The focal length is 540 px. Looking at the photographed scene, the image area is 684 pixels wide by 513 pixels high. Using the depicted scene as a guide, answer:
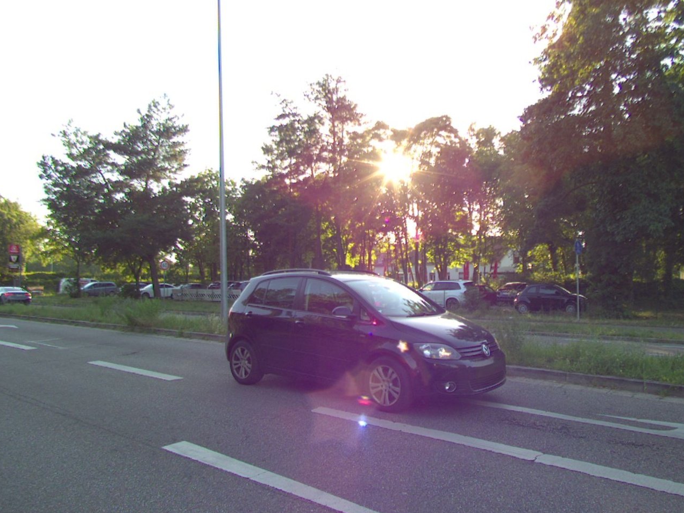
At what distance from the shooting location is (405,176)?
48163 millimetres

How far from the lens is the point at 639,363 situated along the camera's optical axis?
7.27 metres

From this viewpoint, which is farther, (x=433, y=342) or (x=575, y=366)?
(x=575, y=366)

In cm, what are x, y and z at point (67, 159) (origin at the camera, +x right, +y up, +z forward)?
(-2079, 713, 4240)

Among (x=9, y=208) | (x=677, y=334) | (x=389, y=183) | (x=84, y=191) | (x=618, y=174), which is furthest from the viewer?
(x=9, y=208)

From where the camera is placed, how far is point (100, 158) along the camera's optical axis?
39247 mm

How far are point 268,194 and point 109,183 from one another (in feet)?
55.4

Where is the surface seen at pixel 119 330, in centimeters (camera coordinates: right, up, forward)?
(-660, -217, 1635)

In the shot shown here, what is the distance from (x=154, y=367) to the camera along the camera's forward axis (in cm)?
947

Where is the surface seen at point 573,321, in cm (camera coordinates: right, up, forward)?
(964, -262, 2170)

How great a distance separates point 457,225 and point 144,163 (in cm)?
2408

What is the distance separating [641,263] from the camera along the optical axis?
22164 mm

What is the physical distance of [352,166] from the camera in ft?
153

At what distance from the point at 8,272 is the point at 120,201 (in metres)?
26.4

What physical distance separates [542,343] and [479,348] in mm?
3579

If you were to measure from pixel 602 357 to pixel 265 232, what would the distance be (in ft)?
172

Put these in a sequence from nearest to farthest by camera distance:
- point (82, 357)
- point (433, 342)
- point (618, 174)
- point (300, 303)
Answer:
point (433, 342) → point (300, 303) → point (82, 357) → point (618, 174)

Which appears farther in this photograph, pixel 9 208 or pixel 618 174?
pixel 9 208

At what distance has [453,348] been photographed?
577 centimetres

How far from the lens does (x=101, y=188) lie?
4119 centimetres

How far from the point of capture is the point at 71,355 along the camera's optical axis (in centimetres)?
1126

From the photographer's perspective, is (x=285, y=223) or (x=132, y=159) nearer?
(x=132, y=159)

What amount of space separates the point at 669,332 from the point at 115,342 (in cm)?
1592
